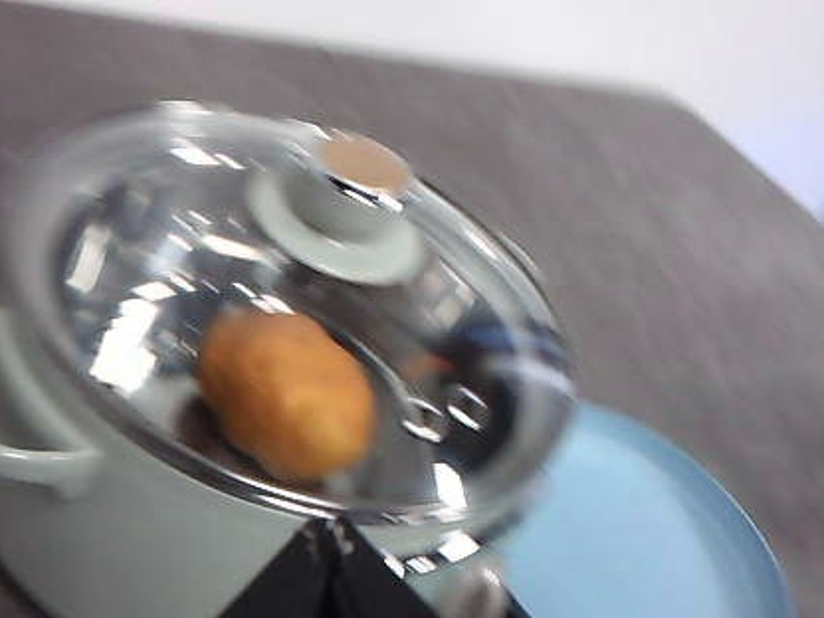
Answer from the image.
Question: If the gripper swept sideways toward the lid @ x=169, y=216, which of its sides, left or right, would the gripper reach last, as seen from the camera?
Answer: left

Question: Left or right: which direction should I push the lid to close its gap with the photo's centre line?
Answer: right

Question: If y coordinates were measured upward from the bottom edge of the photo, which of the orange-brown potato or the lid would have the larger y?
Answer: the lid

Question: Which of the orange-brown potato or the lid sits with a smaller gap to the image's lower border?
Answer: the orange-brown potato

